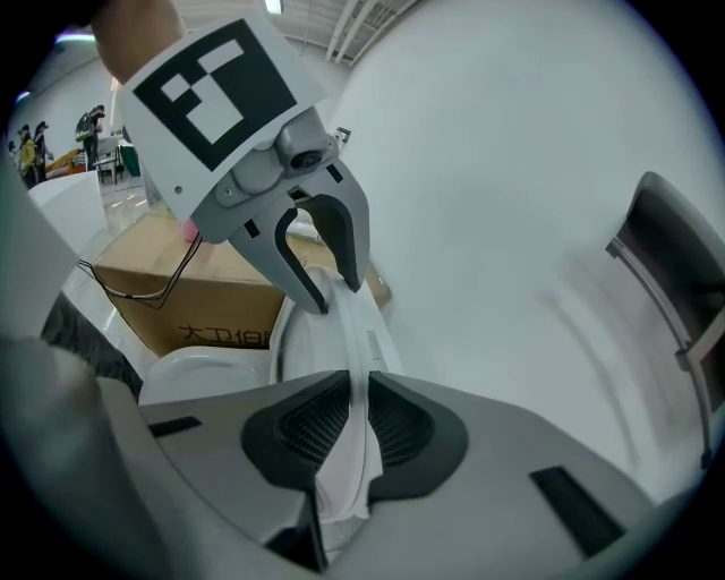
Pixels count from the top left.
- am i right that point (484, 323) is further from camera than point (401, 156)
Yes or no?
- No
- am i right that point (387, 207) is further from camera than point (256, 255)
Yes or no?
- Yes
- am i right that point (286, 184) is further from camera than point (310, 253)
Yes or no?
- No
- If I drew a straight line from point (391, 247) to point (310, 253), how long would it be, in cm?
- 24.5 centimetres
- How far away from the viewer does point (391, 247) sit, in cm?
- 51.1 centimetres
